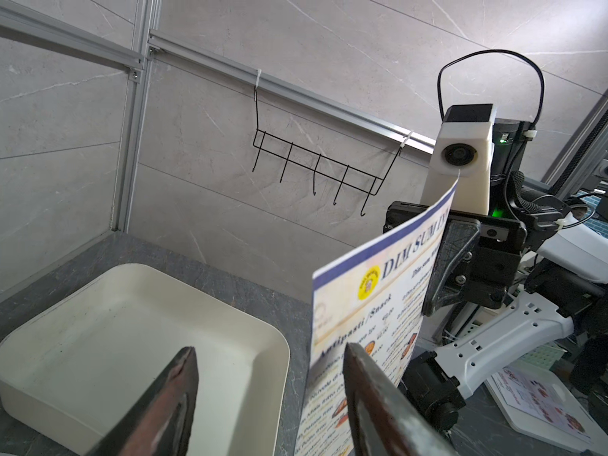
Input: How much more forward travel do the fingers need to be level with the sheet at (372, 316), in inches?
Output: Roughly 0.7 in.
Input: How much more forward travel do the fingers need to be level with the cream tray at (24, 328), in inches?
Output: Roughly 7.0 in.
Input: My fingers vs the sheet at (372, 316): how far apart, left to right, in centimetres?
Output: 4.3 cm to the right.
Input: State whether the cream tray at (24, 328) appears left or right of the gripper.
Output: Left.
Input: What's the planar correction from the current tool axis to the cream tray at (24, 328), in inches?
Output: 12.8 in to the left; 7.4 in down.
